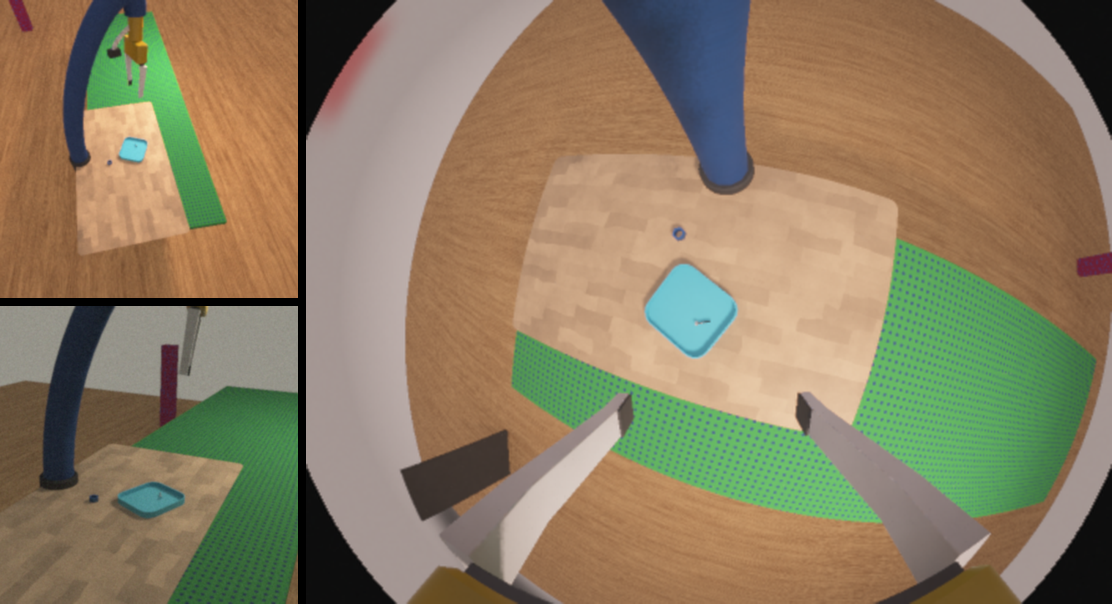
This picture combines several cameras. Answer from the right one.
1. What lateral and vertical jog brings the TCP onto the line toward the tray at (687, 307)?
Left: 0.040 m, then up: 0.025 m.
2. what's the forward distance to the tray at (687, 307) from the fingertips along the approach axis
~0.271 m.
